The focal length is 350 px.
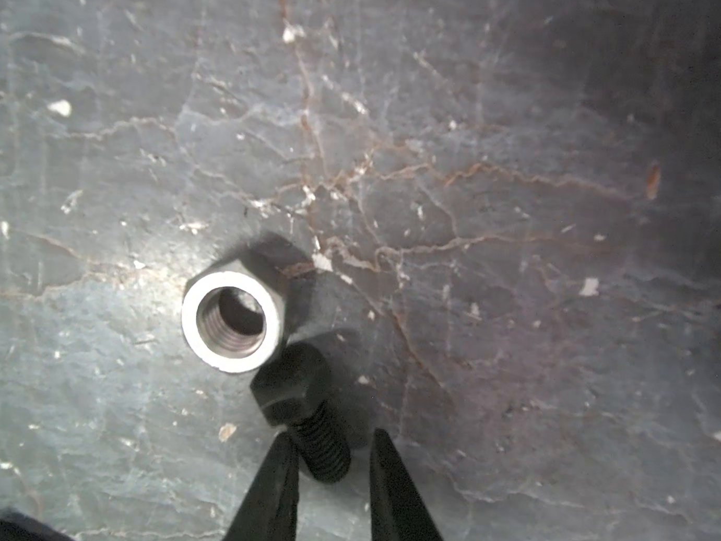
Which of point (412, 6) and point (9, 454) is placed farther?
point (9, 454)

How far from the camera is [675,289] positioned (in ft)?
0.290

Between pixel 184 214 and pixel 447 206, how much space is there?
6.4 cm

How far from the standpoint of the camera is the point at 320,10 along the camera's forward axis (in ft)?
0.239

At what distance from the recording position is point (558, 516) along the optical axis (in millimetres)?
105

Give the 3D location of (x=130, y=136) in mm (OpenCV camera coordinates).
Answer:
(-56, -30, 79)

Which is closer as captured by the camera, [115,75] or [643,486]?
[115,75]

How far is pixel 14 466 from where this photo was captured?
0.338ft

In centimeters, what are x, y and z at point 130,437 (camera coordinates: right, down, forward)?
(-6.8, 4.6, 10.0)

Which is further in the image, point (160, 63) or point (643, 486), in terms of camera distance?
point (643, 486)

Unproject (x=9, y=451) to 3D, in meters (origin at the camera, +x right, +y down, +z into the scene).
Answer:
(-0.109, 0.052, 0.102)

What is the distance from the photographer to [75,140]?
79mm

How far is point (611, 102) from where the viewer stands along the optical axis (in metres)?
0.078

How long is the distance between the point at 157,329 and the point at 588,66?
0.118 metres

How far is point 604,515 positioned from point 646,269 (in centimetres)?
6.6

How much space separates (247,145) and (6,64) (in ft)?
0.198

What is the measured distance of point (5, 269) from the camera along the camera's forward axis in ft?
0.287

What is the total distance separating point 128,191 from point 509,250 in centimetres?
9.4

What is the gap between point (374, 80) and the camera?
76 mm

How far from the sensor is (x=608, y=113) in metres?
0.079

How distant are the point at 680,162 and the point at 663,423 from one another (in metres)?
0.061
